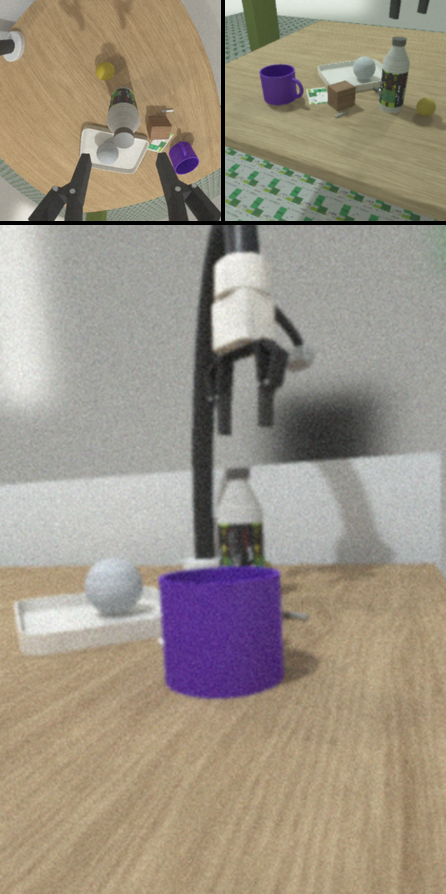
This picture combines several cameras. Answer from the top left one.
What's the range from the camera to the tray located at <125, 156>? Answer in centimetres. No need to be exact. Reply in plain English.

The range from the camera to the tray located at <125, 156> is 42 centimetres.

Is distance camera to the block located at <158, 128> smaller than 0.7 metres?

yes

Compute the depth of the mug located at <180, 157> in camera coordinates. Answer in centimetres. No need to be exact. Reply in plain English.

Seen from the camera, the mug located at <180, 157> lies at a depth of 34 centimetres.

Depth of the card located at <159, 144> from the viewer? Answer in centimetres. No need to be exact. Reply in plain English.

The card located at <159, 144> appears at a camera distance of 39 centimetres.

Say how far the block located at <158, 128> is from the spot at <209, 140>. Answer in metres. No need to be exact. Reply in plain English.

Going straight from the block located at <158, 128> to the spot at <209, 140> covers 0.27 metres.

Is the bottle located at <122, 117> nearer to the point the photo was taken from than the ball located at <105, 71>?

yes

